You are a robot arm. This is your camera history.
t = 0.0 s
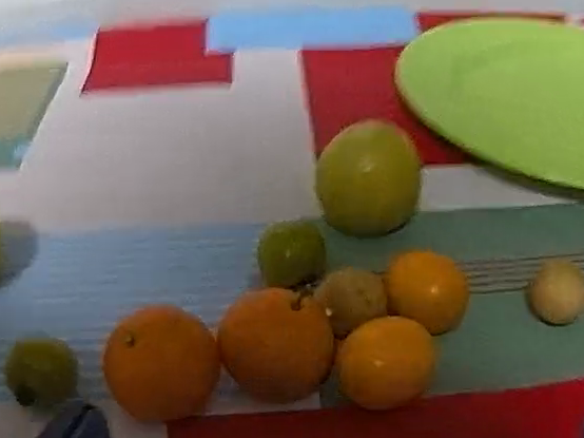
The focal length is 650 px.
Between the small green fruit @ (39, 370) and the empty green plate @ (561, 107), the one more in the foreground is the small green fruit.
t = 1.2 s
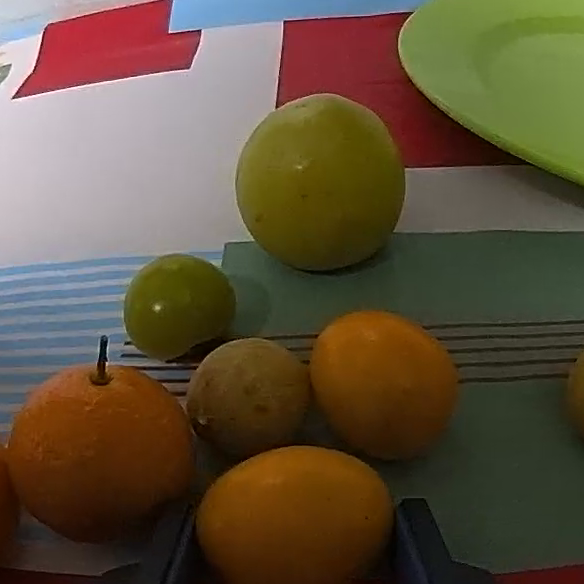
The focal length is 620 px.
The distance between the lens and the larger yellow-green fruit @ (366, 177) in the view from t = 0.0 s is 28.2 cm.
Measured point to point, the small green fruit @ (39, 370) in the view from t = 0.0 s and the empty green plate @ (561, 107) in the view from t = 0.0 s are 34.3 cm apart.
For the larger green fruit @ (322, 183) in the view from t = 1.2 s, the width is 4.8 cm.
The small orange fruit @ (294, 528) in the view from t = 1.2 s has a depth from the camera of 10.3 cm.
